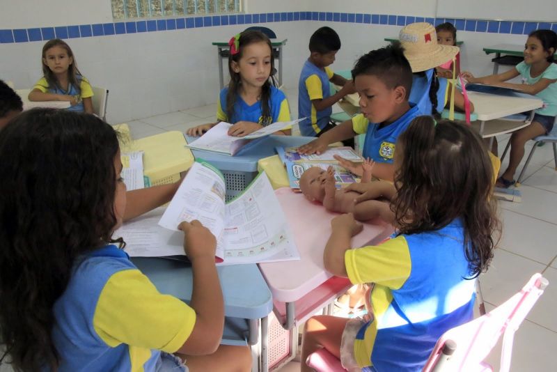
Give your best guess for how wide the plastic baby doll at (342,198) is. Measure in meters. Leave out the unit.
0.17
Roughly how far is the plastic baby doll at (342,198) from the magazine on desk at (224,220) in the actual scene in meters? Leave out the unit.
0.33
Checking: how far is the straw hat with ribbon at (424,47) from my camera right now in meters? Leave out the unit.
2.75
